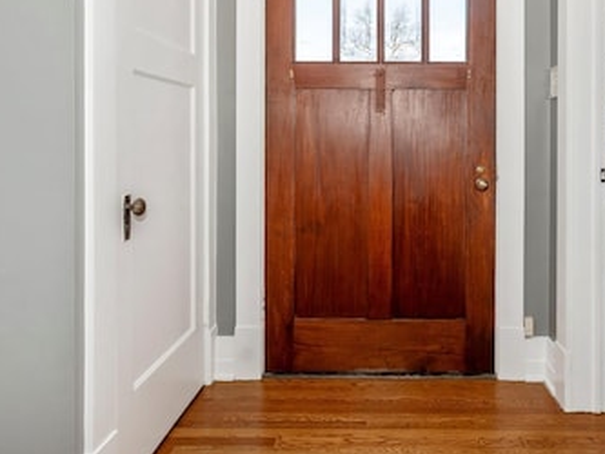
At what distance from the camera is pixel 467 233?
2.69m

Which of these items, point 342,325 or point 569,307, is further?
point 342,325

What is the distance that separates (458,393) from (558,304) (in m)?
0.57

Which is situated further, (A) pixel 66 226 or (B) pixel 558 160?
(B) pixel 558 160

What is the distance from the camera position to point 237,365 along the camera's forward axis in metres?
2.89

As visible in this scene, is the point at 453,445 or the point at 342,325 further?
the point at 342,325

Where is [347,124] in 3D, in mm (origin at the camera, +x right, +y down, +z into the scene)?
(210, -470, 2713)

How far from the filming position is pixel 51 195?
1.68 m

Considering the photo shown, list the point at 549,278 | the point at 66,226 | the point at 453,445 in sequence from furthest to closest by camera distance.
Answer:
the point at 549,278 > the point at 453,445 > the point at 66,226

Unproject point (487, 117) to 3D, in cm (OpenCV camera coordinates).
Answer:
(84, -49, 261)

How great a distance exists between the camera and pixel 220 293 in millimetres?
2879

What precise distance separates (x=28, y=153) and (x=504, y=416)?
1910 millimetres

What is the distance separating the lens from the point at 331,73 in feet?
8.83

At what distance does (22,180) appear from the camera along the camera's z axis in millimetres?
1687

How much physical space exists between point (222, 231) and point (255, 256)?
19 centimetres

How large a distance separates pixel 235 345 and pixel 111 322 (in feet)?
3.56

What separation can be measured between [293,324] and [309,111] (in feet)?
3.19

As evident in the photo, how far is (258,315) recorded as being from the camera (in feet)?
9.39

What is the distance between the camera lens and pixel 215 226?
9.27ft

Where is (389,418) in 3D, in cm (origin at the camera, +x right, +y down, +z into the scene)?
(35, 74, 243)

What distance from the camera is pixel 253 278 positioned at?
2.84 meters

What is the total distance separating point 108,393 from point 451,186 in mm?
1595

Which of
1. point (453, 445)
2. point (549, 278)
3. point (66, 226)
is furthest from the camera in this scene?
point (549, 278)
